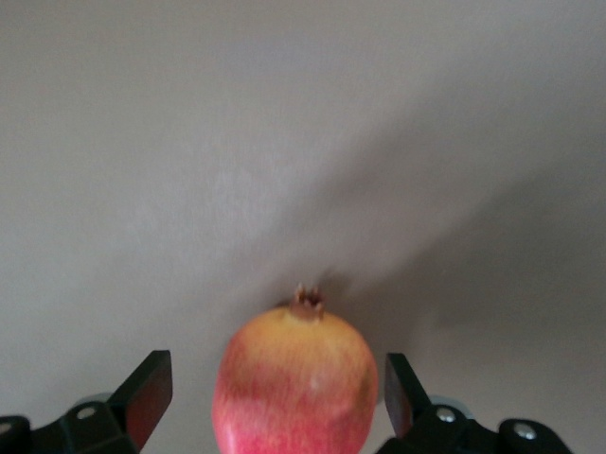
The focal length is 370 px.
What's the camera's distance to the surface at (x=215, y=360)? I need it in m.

Roughly 0.213 metres from the viewpoint.

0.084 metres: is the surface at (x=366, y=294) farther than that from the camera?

Yes

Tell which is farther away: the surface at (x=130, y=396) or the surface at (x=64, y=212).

It's the surface at (x=64, y=212).

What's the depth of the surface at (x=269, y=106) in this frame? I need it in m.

Maybe 0.189 metres.

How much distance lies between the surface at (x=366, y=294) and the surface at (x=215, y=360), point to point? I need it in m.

I get 0.097 metres.

